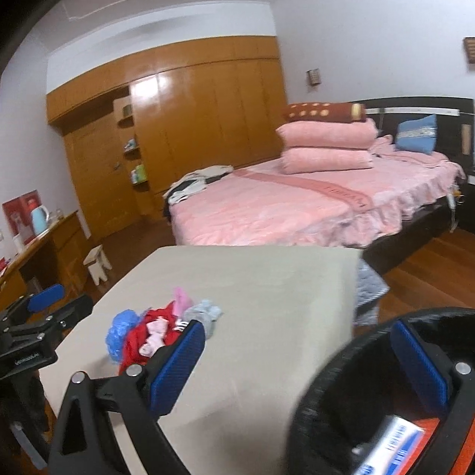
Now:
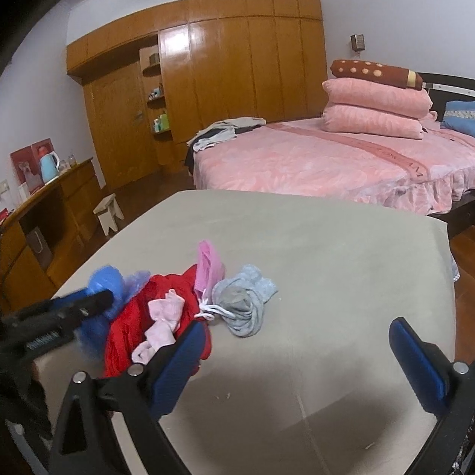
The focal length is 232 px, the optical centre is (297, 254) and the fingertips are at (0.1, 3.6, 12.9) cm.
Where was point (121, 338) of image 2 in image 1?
[133, 343]
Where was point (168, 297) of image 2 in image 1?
[158, 320]
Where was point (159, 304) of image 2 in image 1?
[153, 324]
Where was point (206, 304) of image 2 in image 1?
[179, 321]
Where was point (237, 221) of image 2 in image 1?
[200, 270]
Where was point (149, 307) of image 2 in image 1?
[147, 326]
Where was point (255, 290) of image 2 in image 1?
[208, 313]
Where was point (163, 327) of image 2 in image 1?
[157, 336]
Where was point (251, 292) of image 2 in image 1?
[204, 313]
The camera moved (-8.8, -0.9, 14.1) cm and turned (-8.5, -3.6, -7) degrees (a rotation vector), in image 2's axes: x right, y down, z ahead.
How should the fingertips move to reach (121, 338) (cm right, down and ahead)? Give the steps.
Match in image 1: (133, 343)
Lens distortion: too large to triangulate
Depth ~ 13.6 cm
Right of the camera ~ -14.1 cm
Down from the camera ~ 6.7 cm
From the fingertips = (right, down, depth) - fingertips = (-14.1, 6.7, 13.6) - (0.1, 3.6, 12.9) = (-14.2, 3.1, 0.7) cm
Between the fingers? no
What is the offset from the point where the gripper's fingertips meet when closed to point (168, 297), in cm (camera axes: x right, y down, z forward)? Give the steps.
Match in image 1: (158, 320)
Lens distortion: too large to triangulate
Depth ~ 18.9 cm
Right of the camera ~ -12.1 cm
Down from the camera ~ 4.0 cm
From the fingertips = (right, down, depth) - fingertips = (-12.1, 4.0, 18.9) - (0.1, 3.6, 12.9) = (-12.2, 0.4, 6.0) cm
Between the fingers? no
